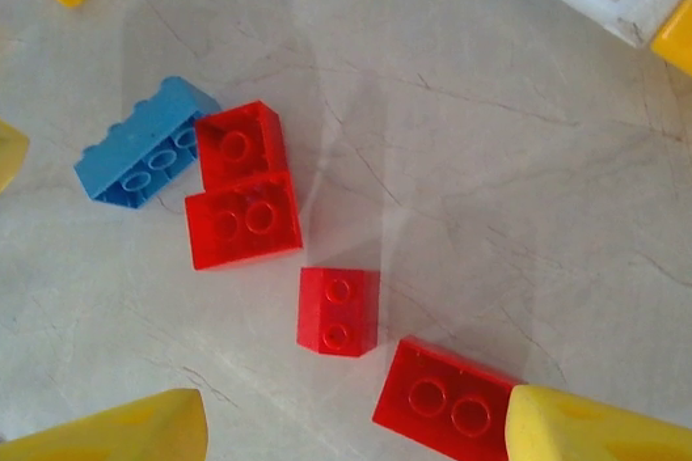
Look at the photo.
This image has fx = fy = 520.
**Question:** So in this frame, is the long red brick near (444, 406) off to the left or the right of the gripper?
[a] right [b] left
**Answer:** a

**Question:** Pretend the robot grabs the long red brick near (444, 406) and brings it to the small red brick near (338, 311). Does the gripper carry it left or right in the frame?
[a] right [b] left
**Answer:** b

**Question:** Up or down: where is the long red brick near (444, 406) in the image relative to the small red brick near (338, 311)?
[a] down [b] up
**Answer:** a

